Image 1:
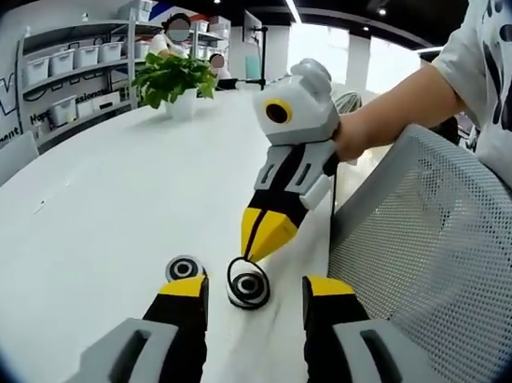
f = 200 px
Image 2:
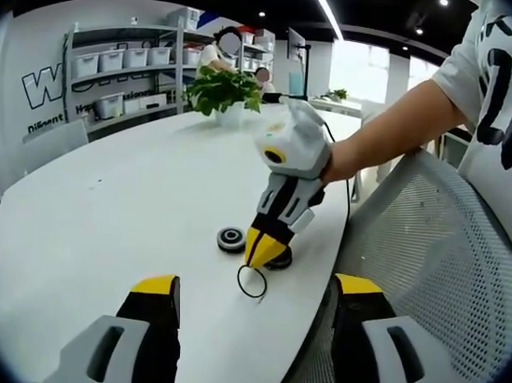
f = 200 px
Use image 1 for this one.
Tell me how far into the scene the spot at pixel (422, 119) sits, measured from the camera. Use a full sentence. The z-distance from the camera to the spot at pixel (422, 119) is 0.183 m.
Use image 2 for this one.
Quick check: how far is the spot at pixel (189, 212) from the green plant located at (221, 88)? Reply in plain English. Straight-line distance, the spot at pixel (189, 212) to the green plant located at (221, 88): 0.661 m.
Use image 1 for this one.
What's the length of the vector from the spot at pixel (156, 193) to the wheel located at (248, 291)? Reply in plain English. Straight-line distance, the spot at pixel (156, 193) to the wheel located at (248, 291): 0.245 m.
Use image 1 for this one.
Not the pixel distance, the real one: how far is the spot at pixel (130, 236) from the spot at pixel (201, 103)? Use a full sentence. The actual distance between the spot at pixel (130, 236) and the spot at pixel (201, 103) is close to 1.062 m.
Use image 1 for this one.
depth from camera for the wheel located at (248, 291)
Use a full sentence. Along the camera's viewing axis, the wheel located at (248, 291) is 0.170 m out.
